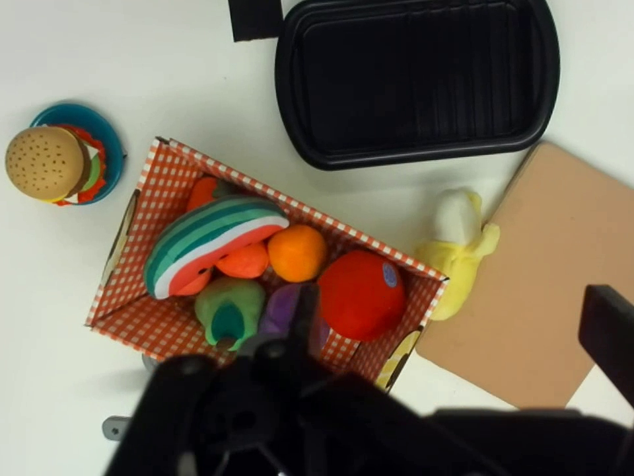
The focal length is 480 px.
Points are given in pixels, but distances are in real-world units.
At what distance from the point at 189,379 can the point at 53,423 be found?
56.1 centimetres

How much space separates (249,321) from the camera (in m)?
0.442

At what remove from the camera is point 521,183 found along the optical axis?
459 mm

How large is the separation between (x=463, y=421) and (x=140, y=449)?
0.059 meters

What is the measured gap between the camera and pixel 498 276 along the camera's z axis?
0.479 meters

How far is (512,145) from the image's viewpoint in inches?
17.17

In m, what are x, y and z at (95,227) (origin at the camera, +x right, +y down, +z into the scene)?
(-0.225, -0.011, 0.515)

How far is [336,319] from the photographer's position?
423mm

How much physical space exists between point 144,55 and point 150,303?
238 millimetres

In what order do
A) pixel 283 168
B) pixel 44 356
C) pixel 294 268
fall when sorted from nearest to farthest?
pixel 294 268 < pixel 283 168 < pixel 44 356

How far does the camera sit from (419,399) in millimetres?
522

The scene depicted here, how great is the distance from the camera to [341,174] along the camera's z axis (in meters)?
0.483

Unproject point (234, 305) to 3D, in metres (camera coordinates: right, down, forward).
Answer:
(-0.073, 0.061, 0.443)

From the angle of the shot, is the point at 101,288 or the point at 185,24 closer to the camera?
the point at 101,288

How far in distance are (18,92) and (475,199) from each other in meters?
0.458

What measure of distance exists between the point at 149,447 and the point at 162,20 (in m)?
0.472

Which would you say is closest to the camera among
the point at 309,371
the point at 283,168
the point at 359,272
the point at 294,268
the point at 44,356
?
the point at 309,371

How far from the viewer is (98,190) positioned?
0.484 meters

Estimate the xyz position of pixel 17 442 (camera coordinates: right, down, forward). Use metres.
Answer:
(-0.336, 0.231, 0.576)

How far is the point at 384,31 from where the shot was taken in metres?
0.451

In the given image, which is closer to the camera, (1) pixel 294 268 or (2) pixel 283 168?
(1) pixel 294 268
